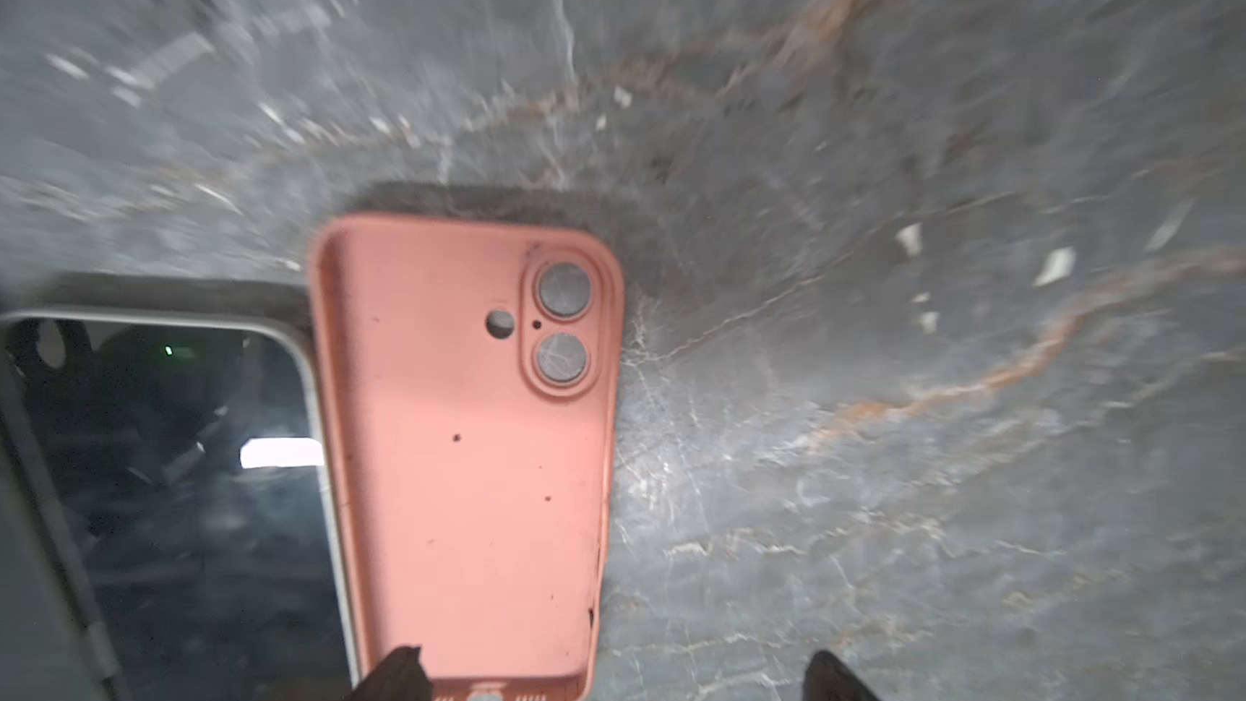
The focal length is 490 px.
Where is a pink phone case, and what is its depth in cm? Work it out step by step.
Location: (469, 431)
Opposite edges: (328, 456), (610, 476)
Span in the image = √((610 - 328)² + (476 - 456)²) = 283 px
Actual span ≈ 7.9 cm
Depth = focal length · actual span / span in the image = 490 · 7.9 / 283 = 13.7 cm
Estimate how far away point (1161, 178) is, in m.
0.14
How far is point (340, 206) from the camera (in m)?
0.12
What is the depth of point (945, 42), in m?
0.12
